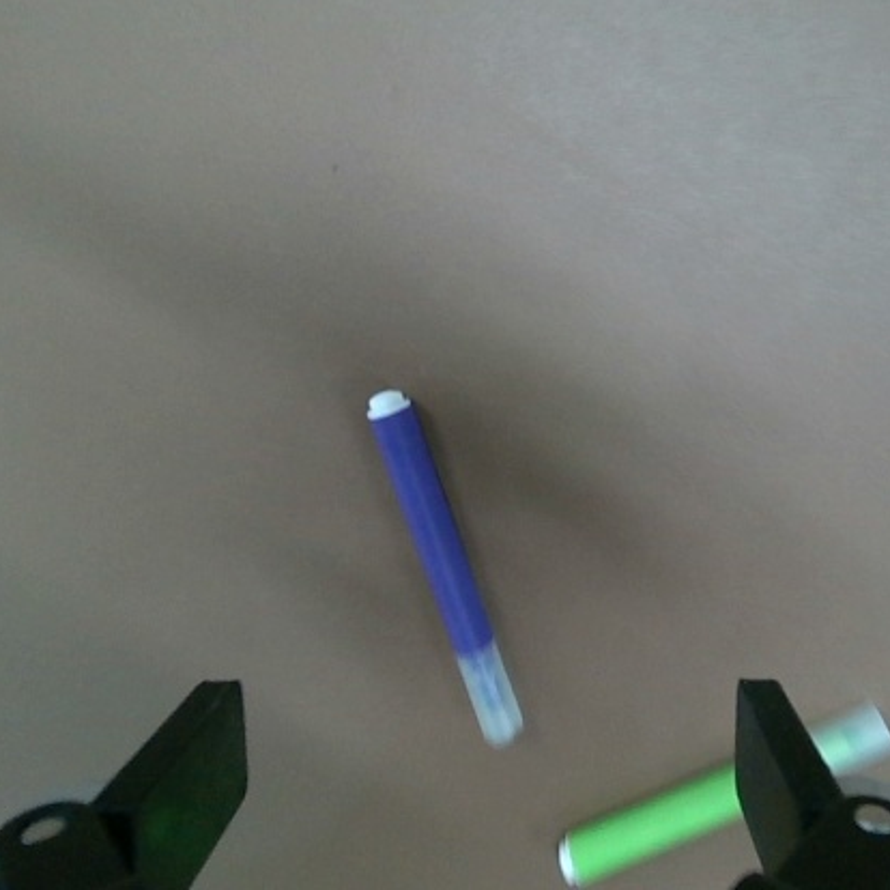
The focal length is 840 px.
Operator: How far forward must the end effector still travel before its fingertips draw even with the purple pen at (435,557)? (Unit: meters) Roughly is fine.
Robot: The purple pen at (435,557): 0.12 m.
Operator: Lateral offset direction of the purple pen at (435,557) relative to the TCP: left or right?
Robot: My answer: left.
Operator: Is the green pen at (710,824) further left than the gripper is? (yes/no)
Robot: no
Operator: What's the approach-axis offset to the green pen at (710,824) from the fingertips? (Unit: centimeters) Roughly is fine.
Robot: About 13 cm.
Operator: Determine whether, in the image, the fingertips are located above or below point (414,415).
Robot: The fingertips appear below point (414,415) in the image.
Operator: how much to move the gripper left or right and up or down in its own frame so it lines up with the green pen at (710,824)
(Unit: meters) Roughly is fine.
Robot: Go 0.07 m to the right and 0.11 m down.
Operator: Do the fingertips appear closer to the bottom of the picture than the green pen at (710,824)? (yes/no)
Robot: No.
